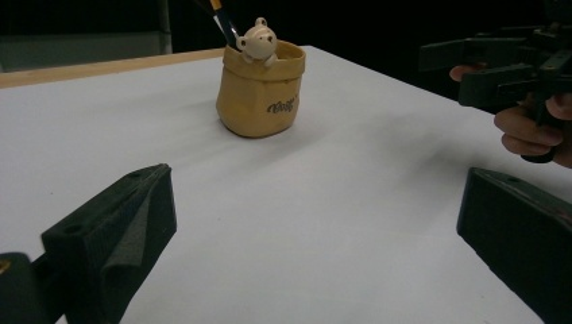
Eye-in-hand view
Based on this photo, what's the distance between the spot at x=547, y=78 and the spot at x=375, y=97 in metres?
Roughly 0.244 metres.

Based on this photo, what's the distance between the spot at x=18, y=69 and the spot at x=431, y=224 in metres?
Roughly 1.720 metres.

Based on this photo, what's the distance between the spot at x=16, y=246 and the spot at x=73, y=43 in metres?
Roughly 1.603 metres.

Quick one: depth of the spot at x=375, y=97 in metres?
Roughly 0.431 metres.

